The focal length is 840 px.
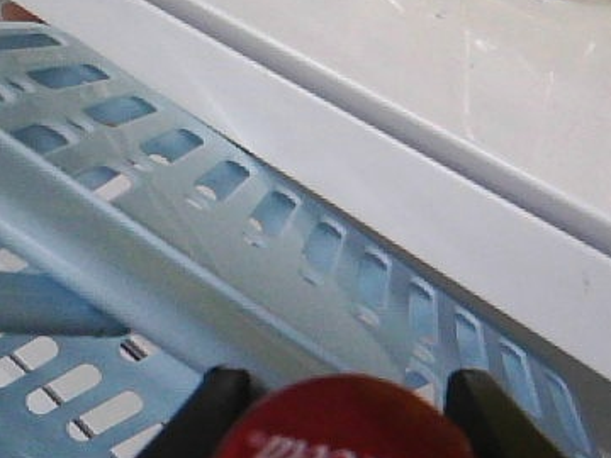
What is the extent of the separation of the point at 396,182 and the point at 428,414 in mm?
137

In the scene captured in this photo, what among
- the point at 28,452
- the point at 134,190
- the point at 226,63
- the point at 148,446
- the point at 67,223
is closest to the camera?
the point at 148,446

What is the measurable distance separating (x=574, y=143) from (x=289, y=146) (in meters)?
0.086

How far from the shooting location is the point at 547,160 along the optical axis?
0.215 metres

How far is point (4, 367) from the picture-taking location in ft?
1.150

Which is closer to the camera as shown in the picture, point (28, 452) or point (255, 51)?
point (255, 51)

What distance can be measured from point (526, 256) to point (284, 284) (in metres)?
0.071

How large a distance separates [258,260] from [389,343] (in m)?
0.049

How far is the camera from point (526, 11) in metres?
0.270

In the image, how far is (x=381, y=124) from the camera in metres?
0.237

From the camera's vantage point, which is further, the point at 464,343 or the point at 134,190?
the point at 464,343

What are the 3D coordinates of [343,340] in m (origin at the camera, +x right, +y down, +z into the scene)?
(0.011, 0.032, 0.241)

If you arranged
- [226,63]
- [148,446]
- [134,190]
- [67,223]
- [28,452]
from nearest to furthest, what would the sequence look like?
1. [148,446]
2. [67,223]
3. [134,190]
4. [226,63]
5. [28,452]

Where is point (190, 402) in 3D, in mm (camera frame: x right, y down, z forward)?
(-14, 22, 107)

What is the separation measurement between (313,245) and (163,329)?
0.395ft

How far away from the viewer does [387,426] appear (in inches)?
3.79

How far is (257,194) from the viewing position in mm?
247

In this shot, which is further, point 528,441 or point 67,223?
point 67,223

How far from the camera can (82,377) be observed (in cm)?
35.8

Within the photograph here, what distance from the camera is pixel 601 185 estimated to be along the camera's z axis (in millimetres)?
207

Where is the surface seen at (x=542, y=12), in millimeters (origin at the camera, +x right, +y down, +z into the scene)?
(78, -71, 269)

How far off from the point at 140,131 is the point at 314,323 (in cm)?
8.8

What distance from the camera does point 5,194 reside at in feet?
0.456
